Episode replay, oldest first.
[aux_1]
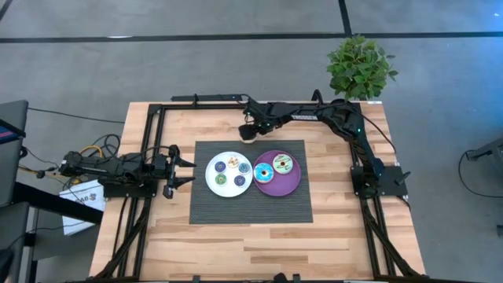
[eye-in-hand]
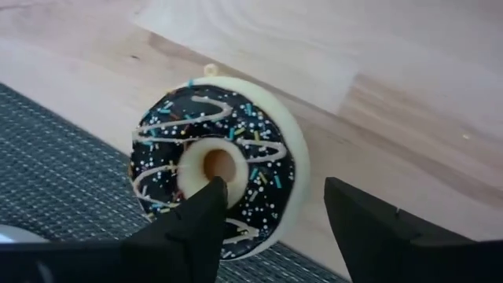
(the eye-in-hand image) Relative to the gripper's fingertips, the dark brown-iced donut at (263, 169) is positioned 0.7 centimeters to the left, 1.1 centimeters up and 0.6 centimeters back.
